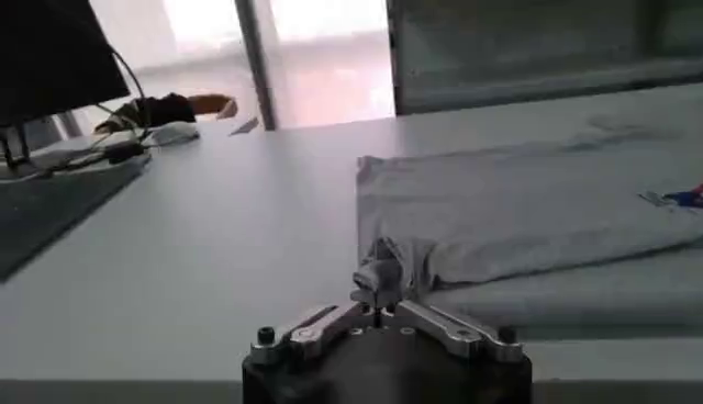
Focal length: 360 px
Can you tell how far the point at column 644, row 359 is from the camera? Report lengths in cm.
18.3 cm
What margin of depth does the point at column 190, row 48 have over the point at column 357, row 262? Report lengths in cm.
153.5 cm
How far is the point at column 478, row 266 from where the picture was taken? Report lengths in cm.
24.3 cm
What distance separates the point at column 357, row 262 from the point at column 644, row 359? Report lengths in cm.
18.5 cm
How far off is the point at column 189, row 203 from the point at column 495, row 82? Report lengths in cm.
106.7 cm
